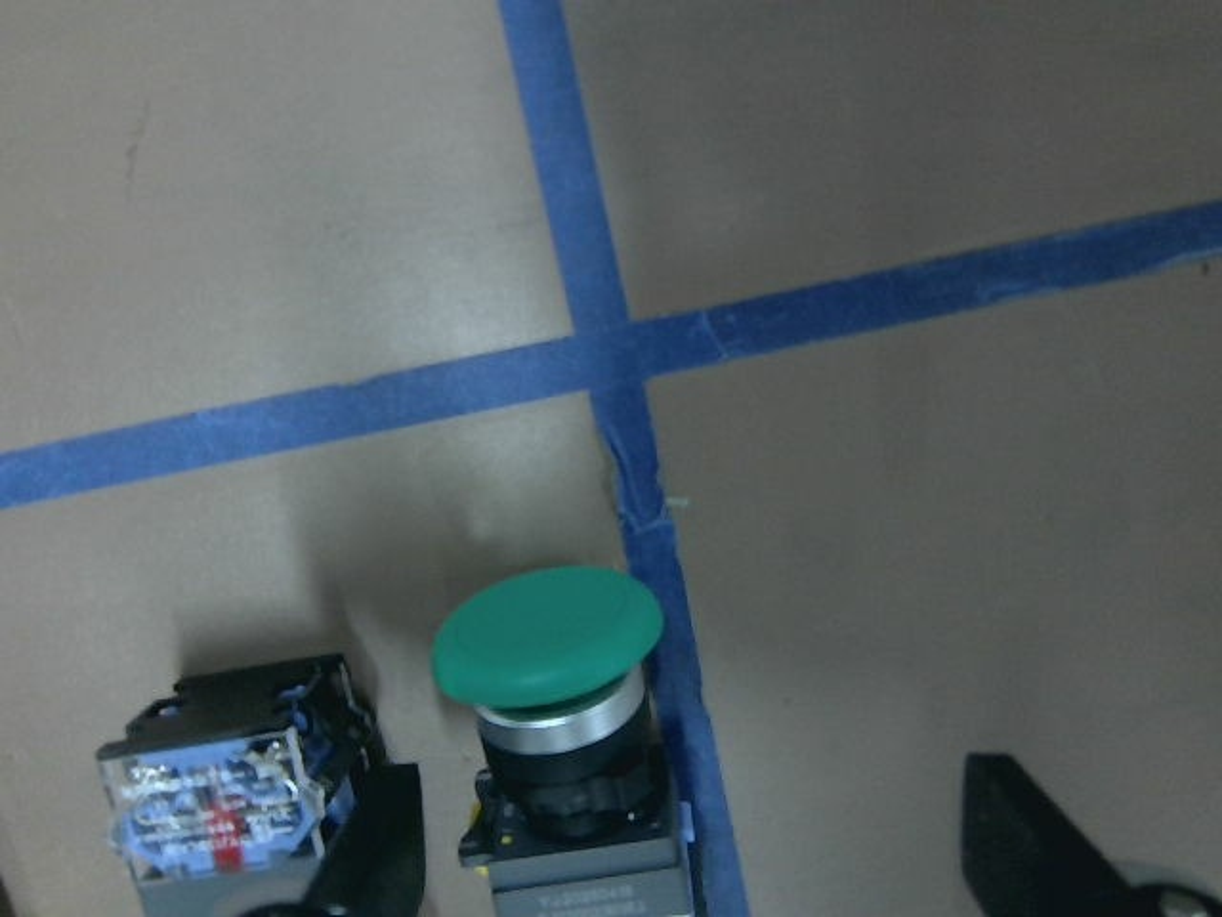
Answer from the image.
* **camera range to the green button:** 144 millimetres.
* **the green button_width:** 38 millimetres.
